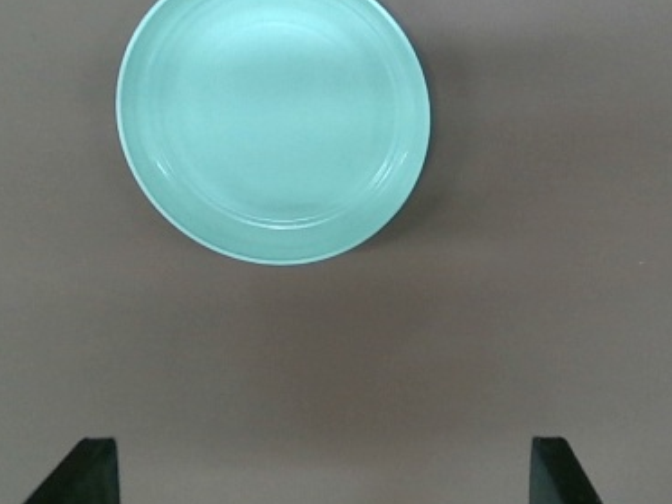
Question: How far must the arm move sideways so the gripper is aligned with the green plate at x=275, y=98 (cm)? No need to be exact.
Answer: left by 5

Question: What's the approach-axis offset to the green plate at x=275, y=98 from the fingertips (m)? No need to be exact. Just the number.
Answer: 0.30

